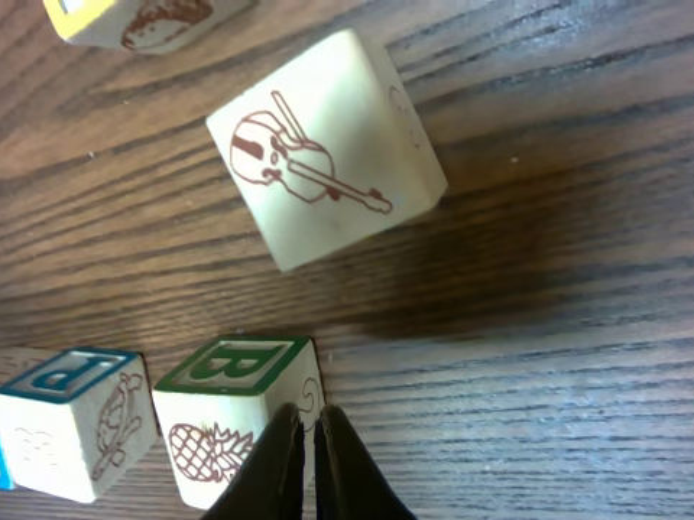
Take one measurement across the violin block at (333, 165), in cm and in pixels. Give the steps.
Real span ≈ 3.0 cm
Opposite edges: (285, 64), (367, 236)
Span in pixels = √((367 − 285)² + (236 − 64)²) = 191 px
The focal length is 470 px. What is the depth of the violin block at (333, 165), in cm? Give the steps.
Distance = focal length × real span ÷ span in pixels = 470 × 3.0 ÷ 191 = 7.4 cm
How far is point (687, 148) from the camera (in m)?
0.082
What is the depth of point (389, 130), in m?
0.071
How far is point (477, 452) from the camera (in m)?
0.112
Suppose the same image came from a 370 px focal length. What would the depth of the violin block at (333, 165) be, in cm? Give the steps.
Distance = focal length × real span ÷ span in pixels = 370 × 3.0 ÷ 191 = 5.8 cm
